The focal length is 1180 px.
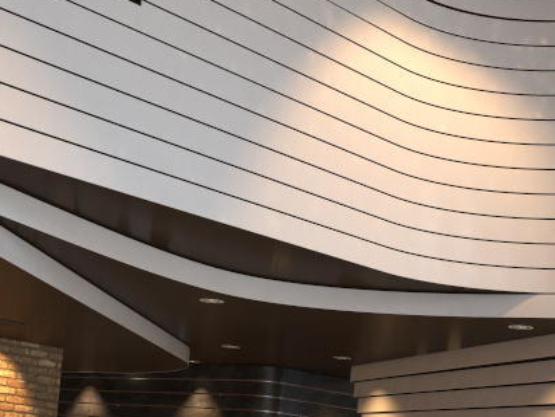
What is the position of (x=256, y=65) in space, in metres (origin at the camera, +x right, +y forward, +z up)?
(-0.13, 7.52, 0.85)

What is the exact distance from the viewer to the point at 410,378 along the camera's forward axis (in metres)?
12.0

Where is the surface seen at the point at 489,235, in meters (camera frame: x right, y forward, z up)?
(1.54, 8.76, -0.20)

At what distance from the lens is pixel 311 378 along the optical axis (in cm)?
1407

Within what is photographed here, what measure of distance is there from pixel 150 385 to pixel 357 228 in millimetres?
7833

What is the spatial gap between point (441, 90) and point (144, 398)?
7869mm

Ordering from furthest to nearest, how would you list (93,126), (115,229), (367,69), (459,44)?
1. (459,44)
2. (367,69)
3. (115,229)
4. (93,126)

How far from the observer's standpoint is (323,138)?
26.1ft

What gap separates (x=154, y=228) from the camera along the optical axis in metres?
7.55

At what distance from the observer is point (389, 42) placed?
8558mm

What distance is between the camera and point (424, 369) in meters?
11.6

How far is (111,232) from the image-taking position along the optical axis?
302 inches

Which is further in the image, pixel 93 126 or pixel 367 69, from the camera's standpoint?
pixel 367 69

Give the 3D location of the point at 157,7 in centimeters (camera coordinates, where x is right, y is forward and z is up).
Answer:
(-68, 699, 110)

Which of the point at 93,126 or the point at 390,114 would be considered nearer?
the point at 93,126

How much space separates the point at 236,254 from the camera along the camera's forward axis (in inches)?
322

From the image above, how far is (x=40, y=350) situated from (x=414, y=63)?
17.8 feet

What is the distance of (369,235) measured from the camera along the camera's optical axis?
8240 mm

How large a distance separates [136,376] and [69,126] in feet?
31.5

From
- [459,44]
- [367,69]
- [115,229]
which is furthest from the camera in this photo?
[459,44]

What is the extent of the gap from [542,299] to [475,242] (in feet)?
2.09

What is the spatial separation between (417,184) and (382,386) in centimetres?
445
